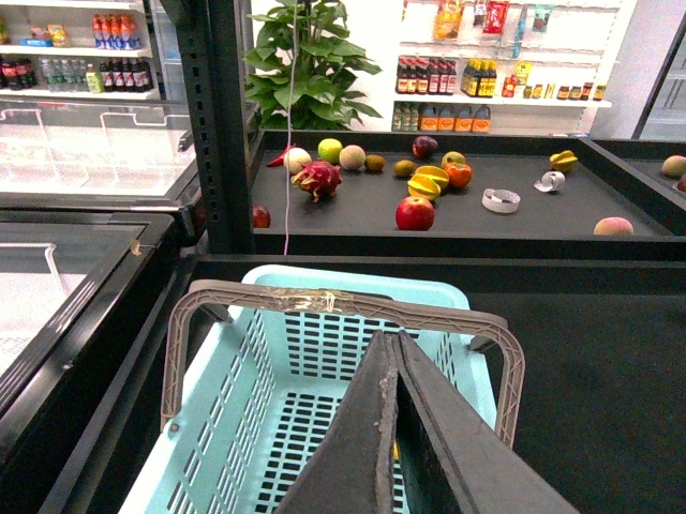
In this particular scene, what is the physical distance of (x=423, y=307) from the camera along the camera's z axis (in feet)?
1.095

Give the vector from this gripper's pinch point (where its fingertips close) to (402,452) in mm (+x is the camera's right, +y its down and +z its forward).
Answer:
(2, 20, -16)

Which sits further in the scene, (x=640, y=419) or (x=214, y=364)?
(x=640, y=419)

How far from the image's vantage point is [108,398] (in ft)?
1.743

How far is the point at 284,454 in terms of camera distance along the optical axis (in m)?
0.548

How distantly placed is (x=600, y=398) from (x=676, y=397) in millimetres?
124

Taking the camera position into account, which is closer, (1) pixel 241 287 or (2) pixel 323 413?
(1) pixel 241 287

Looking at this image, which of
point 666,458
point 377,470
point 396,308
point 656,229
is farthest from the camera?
point 656,229

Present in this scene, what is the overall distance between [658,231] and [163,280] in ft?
4.083

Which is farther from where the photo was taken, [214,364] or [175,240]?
[175,240]

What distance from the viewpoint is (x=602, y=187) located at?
140.1cm

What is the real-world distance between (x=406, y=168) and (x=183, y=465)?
3.791 ft

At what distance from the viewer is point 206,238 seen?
86.6 cm

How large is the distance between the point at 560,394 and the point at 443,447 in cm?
69.9

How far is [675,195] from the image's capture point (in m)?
1.201

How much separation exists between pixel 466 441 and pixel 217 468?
1.425ft

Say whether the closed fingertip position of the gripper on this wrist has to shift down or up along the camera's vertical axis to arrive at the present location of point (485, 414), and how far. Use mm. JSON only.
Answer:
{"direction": "down", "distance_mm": 122}

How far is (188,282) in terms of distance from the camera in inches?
29.50

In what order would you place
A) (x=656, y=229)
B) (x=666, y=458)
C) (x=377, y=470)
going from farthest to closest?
(x=656, y=229)
(x=666, y=458)
(x=377, y=470)

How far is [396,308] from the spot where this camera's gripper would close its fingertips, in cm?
22.7

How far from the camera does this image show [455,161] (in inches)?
53.07

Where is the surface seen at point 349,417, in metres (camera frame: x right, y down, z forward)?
(0.001, 0.025, 0.070)

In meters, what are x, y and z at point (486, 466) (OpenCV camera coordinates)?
(0.021, 0.029, 0.061)

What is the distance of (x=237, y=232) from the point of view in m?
0.835

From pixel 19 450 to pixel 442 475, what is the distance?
19.14 inches

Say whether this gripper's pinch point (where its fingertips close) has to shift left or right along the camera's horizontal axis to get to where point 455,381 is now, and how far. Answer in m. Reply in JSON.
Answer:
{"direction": "right", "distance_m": 0.114}

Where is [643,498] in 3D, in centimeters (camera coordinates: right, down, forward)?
(37.7, 29.5, 53.2)
